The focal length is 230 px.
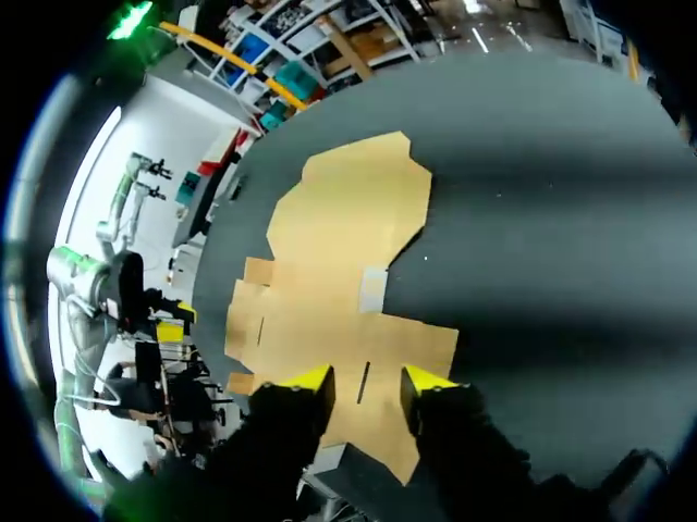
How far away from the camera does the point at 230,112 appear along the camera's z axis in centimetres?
221.8

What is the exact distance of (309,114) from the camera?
0.443 meters

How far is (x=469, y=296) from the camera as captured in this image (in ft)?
0.558

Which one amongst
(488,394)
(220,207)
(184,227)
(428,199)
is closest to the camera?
(488,394)

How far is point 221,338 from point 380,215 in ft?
1.348

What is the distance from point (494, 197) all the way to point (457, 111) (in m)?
0.144

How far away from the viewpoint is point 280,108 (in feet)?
6.885

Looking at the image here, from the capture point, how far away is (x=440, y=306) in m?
0.182

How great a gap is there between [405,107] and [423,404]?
1.180 ft

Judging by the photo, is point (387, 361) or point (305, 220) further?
point (305, 220)

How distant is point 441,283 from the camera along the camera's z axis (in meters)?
0.186

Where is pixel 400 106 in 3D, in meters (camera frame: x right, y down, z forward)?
(0.054, -0.265, 0.272)

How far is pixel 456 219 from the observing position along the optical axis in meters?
0.191

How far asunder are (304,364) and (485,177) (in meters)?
0.281

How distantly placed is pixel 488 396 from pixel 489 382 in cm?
1.2

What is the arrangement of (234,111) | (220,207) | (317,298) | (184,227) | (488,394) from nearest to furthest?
(488,394) → (317,298) → (220,207) → (184,227) → (234,111)

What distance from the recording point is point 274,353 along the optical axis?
0.286 meters

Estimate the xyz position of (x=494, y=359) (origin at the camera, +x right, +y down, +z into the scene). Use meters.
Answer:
(0.099, 0.061, 0.146)

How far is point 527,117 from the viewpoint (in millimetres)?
159

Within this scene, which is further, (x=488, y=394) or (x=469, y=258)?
(x=469, y=258)

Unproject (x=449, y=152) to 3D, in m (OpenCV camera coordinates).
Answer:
(0.092, -0.138, 0.209)

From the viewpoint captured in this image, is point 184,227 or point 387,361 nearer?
point 387,361

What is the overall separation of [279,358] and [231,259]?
295 millimetres
